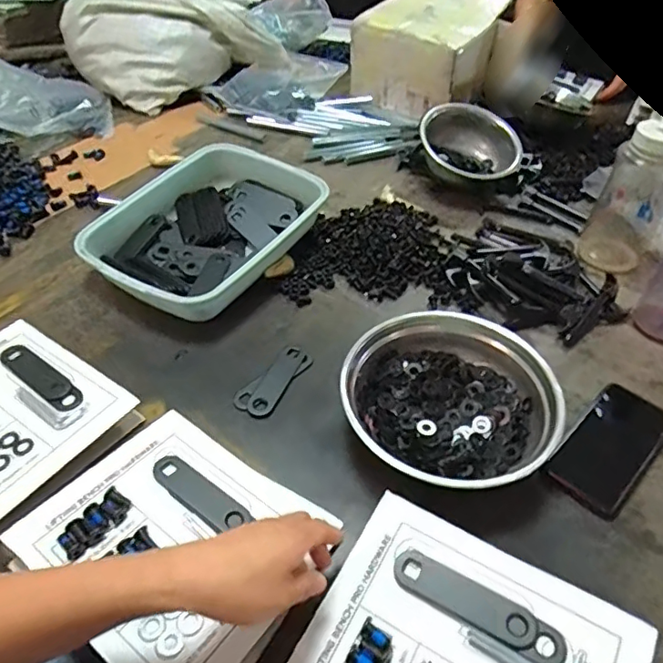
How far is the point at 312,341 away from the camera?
0.680m

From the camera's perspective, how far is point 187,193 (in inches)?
33.18

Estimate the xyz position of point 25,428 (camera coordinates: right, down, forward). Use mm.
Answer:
(-307, 97, 545)

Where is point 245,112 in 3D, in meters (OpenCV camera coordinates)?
(-0.182, -0.462, 1.145)

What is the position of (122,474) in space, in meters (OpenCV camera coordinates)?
(-0.198, 0.135, 0.514)

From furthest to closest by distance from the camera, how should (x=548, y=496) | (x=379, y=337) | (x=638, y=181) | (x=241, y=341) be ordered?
(x=638, y=181)
(x=241, y=341)
(x=379, y=337)
(x=548, y=496)

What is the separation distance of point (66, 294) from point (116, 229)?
114 millimetres

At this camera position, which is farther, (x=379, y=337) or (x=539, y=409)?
(x=379, y=337)

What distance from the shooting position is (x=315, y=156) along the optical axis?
103.5 centimetres

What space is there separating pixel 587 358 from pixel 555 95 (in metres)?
0.694

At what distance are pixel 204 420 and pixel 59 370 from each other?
0.553 feet

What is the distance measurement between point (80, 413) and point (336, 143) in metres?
0.730

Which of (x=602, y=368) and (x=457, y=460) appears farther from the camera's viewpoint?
(x=602, y=368)

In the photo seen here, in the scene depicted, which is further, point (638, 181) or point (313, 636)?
point (638, 181)

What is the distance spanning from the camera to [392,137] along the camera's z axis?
1.074 m

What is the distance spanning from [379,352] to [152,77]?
0.911m

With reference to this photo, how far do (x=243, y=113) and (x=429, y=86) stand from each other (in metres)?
0.386

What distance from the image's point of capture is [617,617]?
0.408 meters

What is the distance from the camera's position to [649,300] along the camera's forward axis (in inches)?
28.02

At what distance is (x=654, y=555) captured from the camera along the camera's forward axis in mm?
496

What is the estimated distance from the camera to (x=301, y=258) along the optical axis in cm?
79.1

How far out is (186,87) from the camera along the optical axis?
1184 mm

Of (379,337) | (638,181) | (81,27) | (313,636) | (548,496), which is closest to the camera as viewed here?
(313,636)
